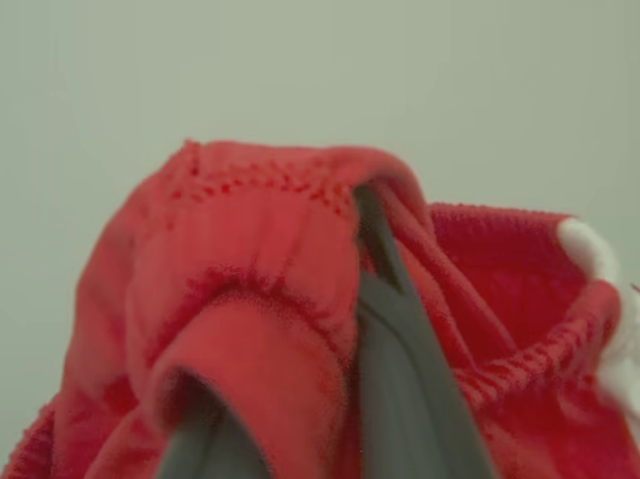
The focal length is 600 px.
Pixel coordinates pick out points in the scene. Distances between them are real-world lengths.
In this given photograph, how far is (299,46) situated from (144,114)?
0.127m

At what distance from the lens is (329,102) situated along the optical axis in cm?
46.7

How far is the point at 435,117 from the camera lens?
504 mm

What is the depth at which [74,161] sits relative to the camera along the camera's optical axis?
1.367 ft

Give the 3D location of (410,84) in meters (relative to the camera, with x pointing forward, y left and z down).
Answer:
(0.485, -0.075, -0.128)

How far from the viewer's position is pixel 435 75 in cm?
48.9

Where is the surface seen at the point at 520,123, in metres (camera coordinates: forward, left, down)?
(0.546, -0.183, -0.107)

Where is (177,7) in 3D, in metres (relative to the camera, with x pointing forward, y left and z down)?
(0.401, 0.099, -0.163)

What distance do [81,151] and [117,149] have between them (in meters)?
0.025

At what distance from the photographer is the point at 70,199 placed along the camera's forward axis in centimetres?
42.6

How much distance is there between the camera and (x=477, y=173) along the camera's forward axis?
1.764 ft

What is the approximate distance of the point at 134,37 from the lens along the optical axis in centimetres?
39.9

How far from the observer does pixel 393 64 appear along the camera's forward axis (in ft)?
1.551

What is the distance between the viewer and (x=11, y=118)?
39.1 centimetres
